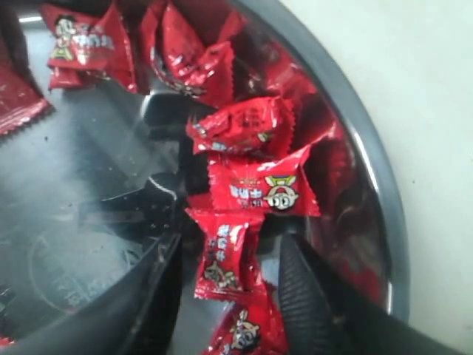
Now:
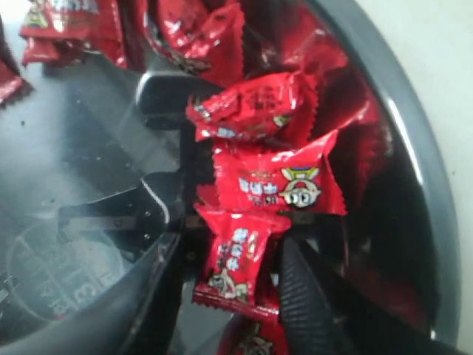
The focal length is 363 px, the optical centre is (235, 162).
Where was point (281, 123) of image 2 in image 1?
[264, 139]
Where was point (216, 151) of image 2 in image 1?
[211, 162]
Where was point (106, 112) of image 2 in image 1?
[116, 129]
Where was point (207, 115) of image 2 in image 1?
[203, 131]
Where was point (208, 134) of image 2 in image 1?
[204, 147]
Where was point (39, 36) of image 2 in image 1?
[64, 67]
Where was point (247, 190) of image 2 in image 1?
[236, 195]
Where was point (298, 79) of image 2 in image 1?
[278, 103]
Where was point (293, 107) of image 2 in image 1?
[274, 126]
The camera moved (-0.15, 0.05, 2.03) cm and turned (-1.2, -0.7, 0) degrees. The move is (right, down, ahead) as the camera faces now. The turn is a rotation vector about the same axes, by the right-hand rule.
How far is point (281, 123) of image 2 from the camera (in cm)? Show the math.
Same point in image 1: (264, 139)
Lens distortion: small
Without the rotation = (264, 139) rotated by (1.2, 0.7, 0) degrees = (269, 131)
Shift in x = 269 - 281 = -12 px
Pixels from centre = 269 - 235 = 34 px
Depth = (focal length × move right - pixels from centre × move ahead) / shift = (363 × (-0.15) - 34 × 2.03) / (-12) = (-54.45 - 69.02) / (-12) = -123.47 / (-12) = 10.3 cm
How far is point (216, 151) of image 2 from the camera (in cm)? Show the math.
Same point in image 1: (211, 162)
Lens distortion: small
Without the rotation = (211, 162) rotated by (1.2, 0.7, 0) degrees = (215, 154)
Shift in y = 154 - 151 = 3 px, too small to triangulate
Estimated depth ≈ 11.8 cm
